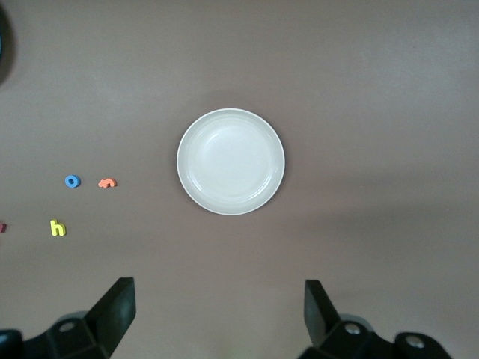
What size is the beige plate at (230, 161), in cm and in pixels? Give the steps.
Actual size ~ 20.1 cm
Opposite edges: (176, 161), (284, 161)
Size in pixels = 284 - 176 = 108 px
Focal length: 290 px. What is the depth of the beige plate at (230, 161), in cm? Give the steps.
Distance from the camera = focal length * actual size / size in pixels = 290 * 20.1 / 108 = 54.0 cm
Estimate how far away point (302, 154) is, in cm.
55.3
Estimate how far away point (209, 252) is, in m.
0.60
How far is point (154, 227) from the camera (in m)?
0.59
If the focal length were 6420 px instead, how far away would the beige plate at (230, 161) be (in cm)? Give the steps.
Distance from the camera = focal length * actual size / size in pixels = 6420 * 20.1 / 108 = 1194.8 cm
